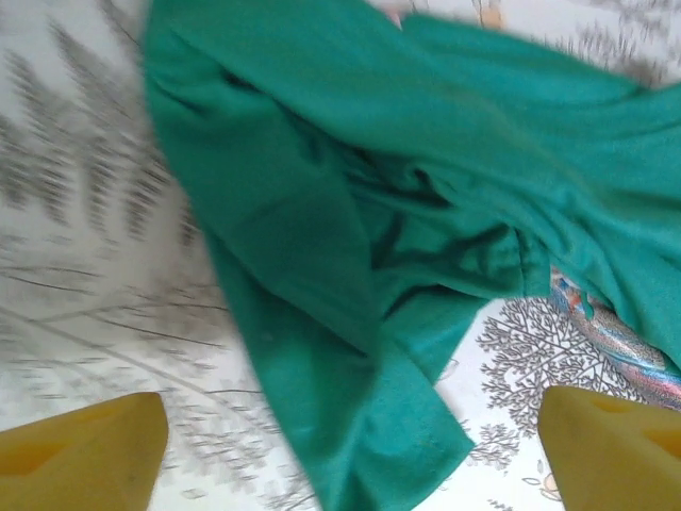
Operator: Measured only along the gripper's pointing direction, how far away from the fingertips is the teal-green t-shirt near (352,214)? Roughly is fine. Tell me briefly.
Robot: The approach depth from the fingertips to the teal-green t-shirt near (352,214) is about 6 centimetres.
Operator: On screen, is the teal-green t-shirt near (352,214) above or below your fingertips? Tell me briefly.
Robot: The teal-green t-shirt near (352,214) appears above the fingertips in the shot.
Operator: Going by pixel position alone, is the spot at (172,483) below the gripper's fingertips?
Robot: Yes.
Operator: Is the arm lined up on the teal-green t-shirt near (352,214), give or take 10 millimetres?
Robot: No
